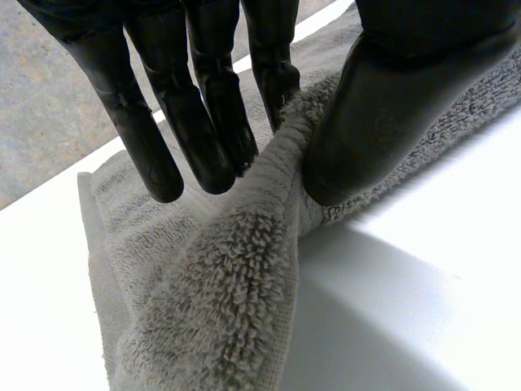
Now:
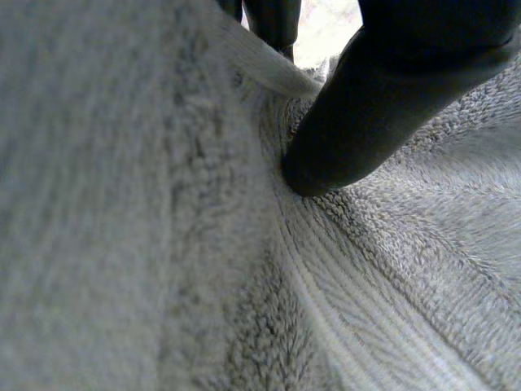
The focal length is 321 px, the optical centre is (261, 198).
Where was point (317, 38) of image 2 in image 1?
out of view
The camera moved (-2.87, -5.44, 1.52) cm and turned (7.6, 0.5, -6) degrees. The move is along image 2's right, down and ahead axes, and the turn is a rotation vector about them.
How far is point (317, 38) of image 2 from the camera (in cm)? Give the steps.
In image 1: out of view, so can't triangulate
Depth by eye ~ 70.9 cm
